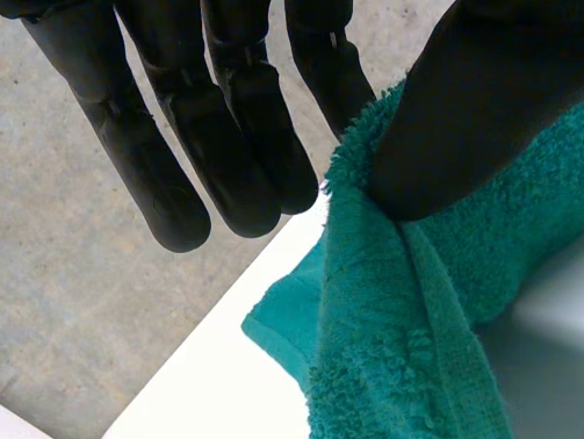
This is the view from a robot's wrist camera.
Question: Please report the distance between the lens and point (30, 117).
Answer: 574mm

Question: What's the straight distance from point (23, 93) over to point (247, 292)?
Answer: 371mm

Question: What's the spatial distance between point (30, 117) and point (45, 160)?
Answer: 55mm

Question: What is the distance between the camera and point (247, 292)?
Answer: 550mm

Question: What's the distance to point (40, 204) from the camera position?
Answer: 581mm

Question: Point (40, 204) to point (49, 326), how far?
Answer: 159mm

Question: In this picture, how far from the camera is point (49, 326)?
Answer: 589mm

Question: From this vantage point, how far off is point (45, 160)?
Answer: 580mm

